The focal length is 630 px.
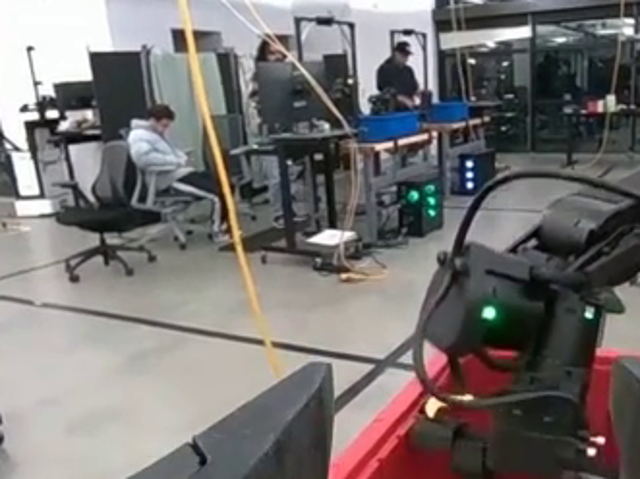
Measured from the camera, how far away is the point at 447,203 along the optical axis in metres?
5.606

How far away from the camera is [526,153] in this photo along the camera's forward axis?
5.580 m

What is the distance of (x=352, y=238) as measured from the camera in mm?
4390

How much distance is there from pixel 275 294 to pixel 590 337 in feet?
11.526

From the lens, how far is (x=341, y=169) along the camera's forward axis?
470.8 cm

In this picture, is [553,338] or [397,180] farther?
[397,180]

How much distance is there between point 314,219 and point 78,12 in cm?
278.9

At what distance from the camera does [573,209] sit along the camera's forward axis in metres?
0.436

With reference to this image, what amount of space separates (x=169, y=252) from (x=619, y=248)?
15.797ft

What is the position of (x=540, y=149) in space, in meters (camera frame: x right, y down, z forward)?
(2.020, -0.825, 5.544)

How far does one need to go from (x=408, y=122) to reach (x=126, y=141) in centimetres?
211.7

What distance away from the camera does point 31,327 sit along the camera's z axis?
12.135 ft

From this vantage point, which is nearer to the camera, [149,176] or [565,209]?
[565,209]

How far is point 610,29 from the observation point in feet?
16.937

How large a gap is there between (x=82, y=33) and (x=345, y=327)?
387.0cm

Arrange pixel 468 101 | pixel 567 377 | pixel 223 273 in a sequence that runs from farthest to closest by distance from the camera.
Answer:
pixel 468 101 → pixel 223 273 → pixel 567 377

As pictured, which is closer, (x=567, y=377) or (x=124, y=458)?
(x=567, y=377)

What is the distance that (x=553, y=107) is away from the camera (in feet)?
17.817

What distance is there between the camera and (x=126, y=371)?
3.033 meters

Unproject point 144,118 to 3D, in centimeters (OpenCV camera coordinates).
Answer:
(-134.2, -93.7, 517.3)

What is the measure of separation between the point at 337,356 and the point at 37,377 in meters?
1.388

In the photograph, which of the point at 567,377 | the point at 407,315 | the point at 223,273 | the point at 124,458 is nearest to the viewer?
the point at 567,377

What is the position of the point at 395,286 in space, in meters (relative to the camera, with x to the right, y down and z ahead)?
(0.476, 0.294, 3.846)
